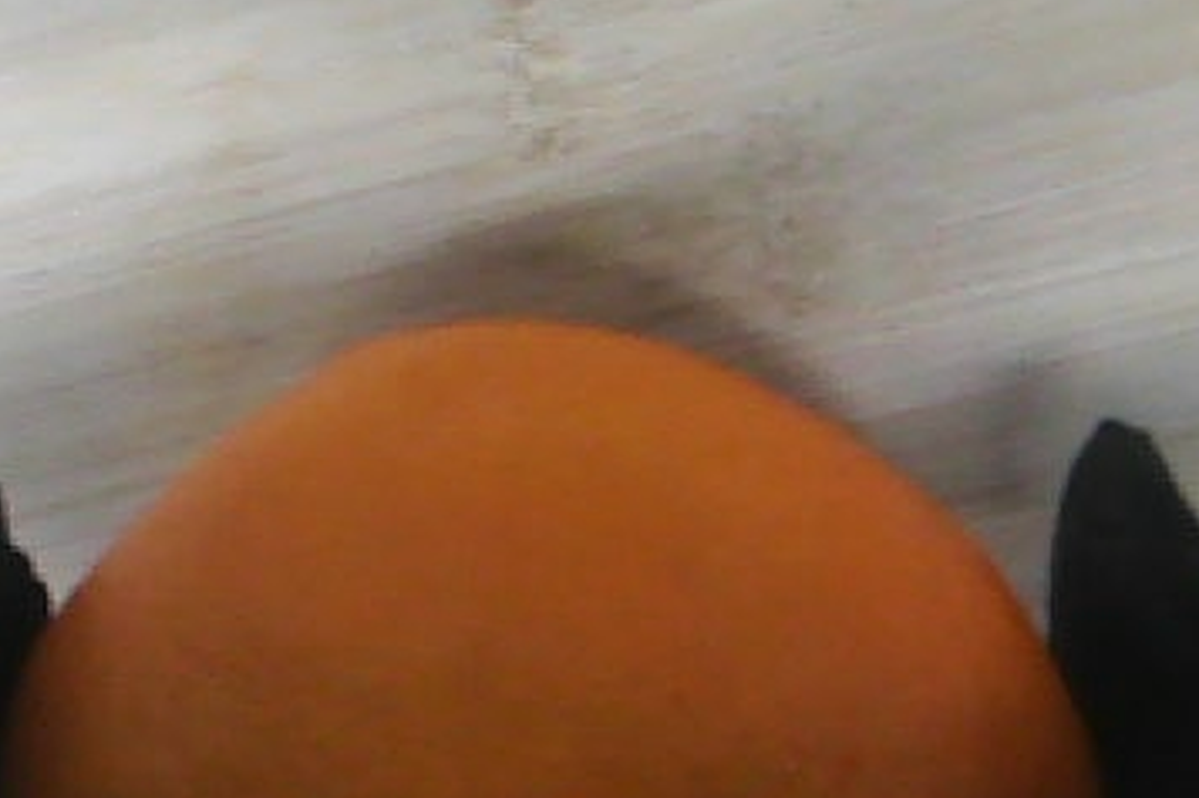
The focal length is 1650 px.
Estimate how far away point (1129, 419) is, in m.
0.138
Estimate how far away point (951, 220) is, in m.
0.138
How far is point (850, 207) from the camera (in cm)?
13.8
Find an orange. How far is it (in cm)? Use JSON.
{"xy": [537, 627], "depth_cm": 8.8}
